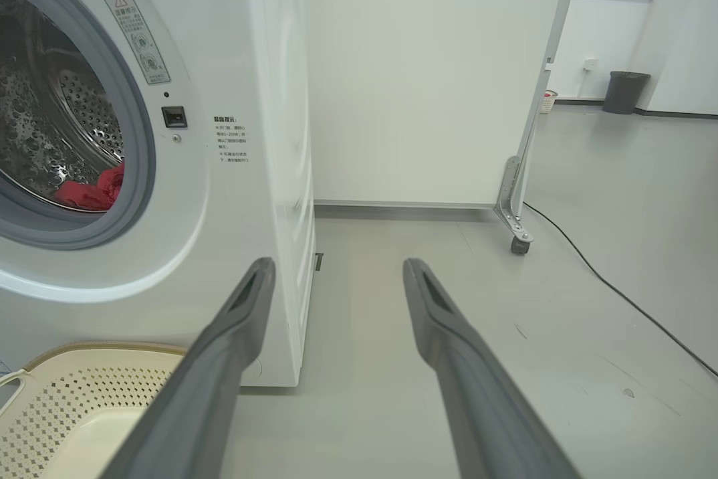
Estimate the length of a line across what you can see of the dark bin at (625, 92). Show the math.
True span ≈ 25.0 cm
Edge pixels: (607, 88), (639, 96)
Span in pixels = √((639 - 607)² + (96 - 88)²) = 33 px
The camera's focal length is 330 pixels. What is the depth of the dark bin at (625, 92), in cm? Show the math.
Depth = focal length × true span / span in pixels = 330 × 25.0 / 33 = 250.0 cm
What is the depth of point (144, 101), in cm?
32.1
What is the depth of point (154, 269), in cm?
43.4
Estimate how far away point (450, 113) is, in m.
0.878
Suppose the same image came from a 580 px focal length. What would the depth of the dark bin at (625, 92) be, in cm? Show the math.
Depth = focal length × true span / span in pixels = 580 × 25.0 / 33 = 439.4 cm
